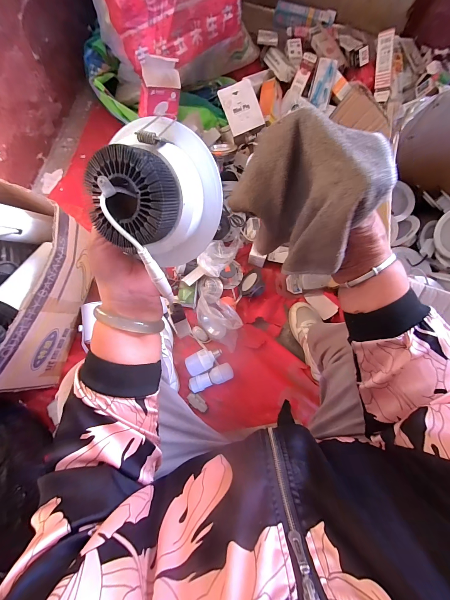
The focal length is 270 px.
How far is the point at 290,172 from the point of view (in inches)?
10.62

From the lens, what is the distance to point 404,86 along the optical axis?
3.086 ft

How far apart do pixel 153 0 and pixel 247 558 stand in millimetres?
1069

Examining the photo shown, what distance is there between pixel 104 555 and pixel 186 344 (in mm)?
643

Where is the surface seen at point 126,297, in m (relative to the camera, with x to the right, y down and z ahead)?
(-0.102, -0.002, 0.276)

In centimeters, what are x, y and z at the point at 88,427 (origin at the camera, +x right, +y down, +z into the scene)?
(-13.4, 12.5, 26.3)

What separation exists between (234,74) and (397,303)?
112.1 centimetres

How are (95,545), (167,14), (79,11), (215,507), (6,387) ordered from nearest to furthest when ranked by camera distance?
(95,545) → (215,507) → (6,387) → (167,14) → (79,11)

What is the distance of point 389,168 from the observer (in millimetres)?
210

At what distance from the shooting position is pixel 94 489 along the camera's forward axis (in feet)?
0.804

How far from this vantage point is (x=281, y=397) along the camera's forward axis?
0.789 metres

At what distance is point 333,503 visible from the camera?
208mm

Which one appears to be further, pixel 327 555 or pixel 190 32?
pixel 190 32

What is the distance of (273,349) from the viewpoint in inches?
31.72

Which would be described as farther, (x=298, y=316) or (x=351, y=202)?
(x=298, y=316)

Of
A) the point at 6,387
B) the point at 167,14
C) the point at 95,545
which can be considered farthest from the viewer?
the point at 167,14

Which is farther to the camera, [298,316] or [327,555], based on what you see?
[298,316]

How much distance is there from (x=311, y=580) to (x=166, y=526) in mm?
120

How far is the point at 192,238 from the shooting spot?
261mm

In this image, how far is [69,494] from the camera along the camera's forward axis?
0.248 metres

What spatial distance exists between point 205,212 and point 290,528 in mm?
267

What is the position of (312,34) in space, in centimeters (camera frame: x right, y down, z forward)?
(31.8, -96.3, 97.4)

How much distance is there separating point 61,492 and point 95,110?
120.0 centimetres
